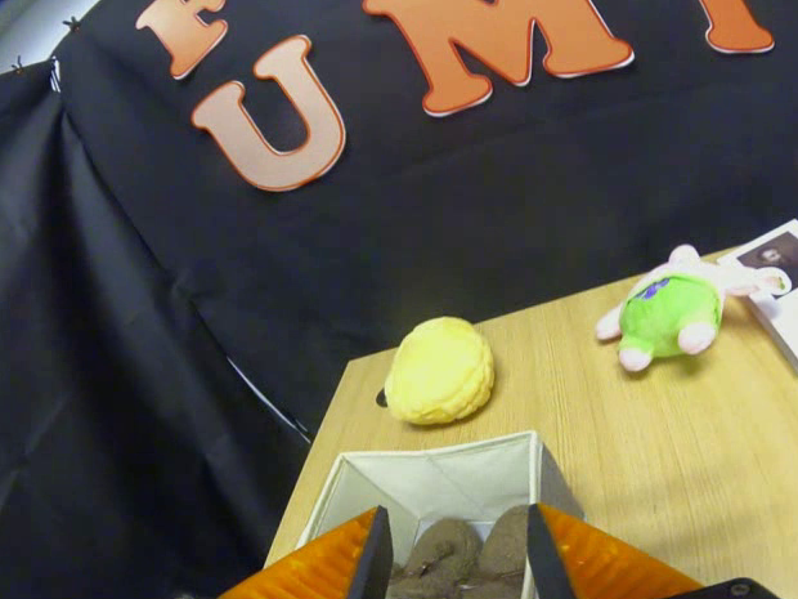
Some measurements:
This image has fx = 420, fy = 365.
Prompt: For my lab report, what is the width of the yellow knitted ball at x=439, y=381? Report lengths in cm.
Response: 13.9 cm.

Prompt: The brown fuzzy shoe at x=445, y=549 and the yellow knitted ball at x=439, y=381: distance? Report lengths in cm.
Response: 25.0 cm.

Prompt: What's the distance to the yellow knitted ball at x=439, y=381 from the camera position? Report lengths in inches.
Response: 21.1 in.

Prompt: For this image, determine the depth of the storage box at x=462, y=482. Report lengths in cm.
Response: 33.6 cm.

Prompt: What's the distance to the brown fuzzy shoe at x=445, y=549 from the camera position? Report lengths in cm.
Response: 34.3 cm.

